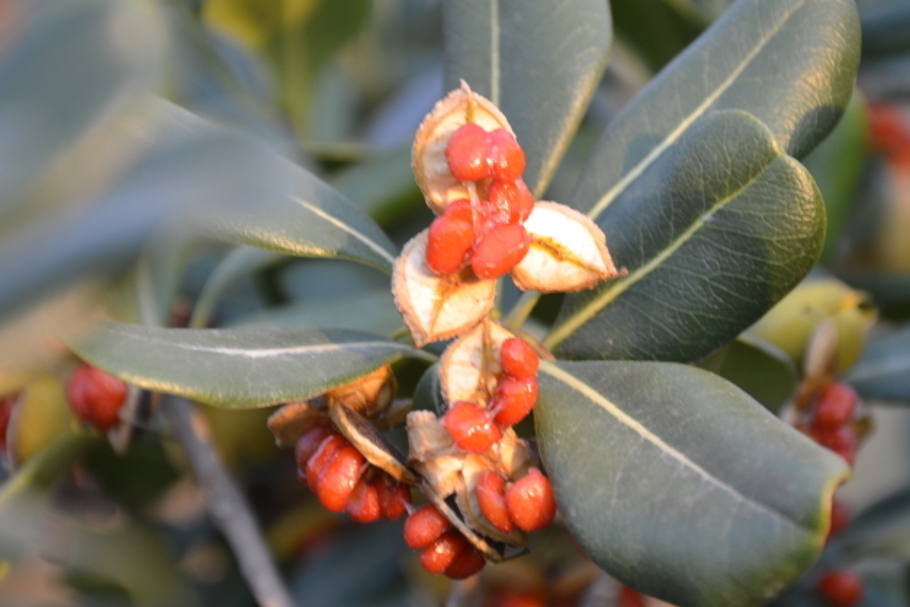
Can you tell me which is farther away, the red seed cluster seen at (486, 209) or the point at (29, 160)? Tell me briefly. Farther: the red seed cluster seen at (486, 209)
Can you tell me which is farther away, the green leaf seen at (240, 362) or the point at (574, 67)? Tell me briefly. Farther: the point at (574, 67)
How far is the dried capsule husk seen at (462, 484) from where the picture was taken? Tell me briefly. Estimated at 124 mm.
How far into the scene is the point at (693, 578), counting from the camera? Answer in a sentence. That's 110 mm.
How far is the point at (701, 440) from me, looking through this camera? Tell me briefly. Close to 119 mm.
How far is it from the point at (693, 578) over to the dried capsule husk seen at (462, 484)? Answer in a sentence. It comes to 24 mm.
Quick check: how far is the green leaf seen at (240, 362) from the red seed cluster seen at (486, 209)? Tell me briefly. Approximately 24 mm.
